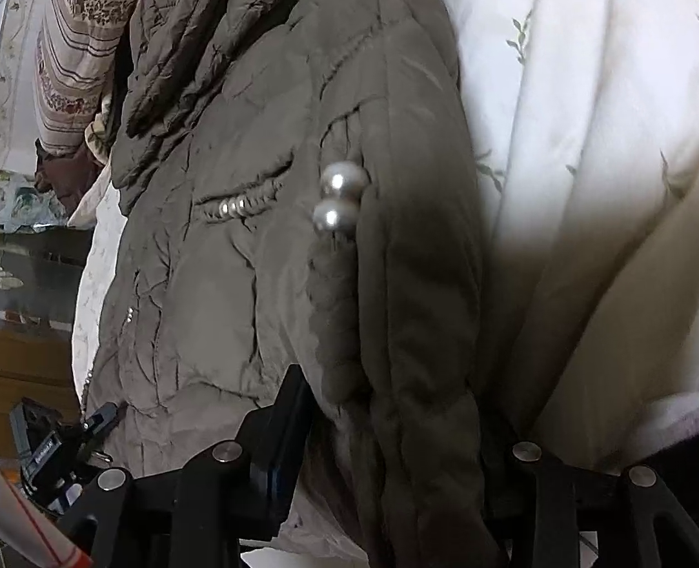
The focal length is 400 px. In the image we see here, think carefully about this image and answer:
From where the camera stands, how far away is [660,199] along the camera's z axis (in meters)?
0.076

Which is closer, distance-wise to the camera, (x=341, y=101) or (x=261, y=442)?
(x=261, y=442)

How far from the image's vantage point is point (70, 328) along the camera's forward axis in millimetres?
1154

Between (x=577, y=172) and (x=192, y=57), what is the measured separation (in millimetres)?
341

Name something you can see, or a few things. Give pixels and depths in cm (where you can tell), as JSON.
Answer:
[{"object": "jacket", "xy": [274, 119]}, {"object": "striped pillow", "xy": [87, 13], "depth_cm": 52.9}]

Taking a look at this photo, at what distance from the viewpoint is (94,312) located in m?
0.707

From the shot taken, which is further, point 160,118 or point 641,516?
point 160,118

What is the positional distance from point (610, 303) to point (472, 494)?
57mm

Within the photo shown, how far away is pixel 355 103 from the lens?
114 millimetres

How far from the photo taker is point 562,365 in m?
0.097

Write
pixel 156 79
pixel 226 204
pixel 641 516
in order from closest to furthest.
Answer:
pixel 641 516, pixel 226 204, pixel 156 79

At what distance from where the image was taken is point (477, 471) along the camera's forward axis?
0.249 feet

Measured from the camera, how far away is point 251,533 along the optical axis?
0.069 meters

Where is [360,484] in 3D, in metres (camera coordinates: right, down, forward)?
(0.002, 0.045, 0.082)

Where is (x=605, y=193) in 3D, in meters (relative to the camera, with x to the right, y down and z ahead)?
(0.066, -0.023, 0.086)

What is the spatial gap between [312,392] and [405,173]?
63mm

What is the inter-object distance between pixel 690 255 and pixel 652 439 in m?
0.047

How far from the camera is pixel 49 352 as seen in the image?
3.511ft
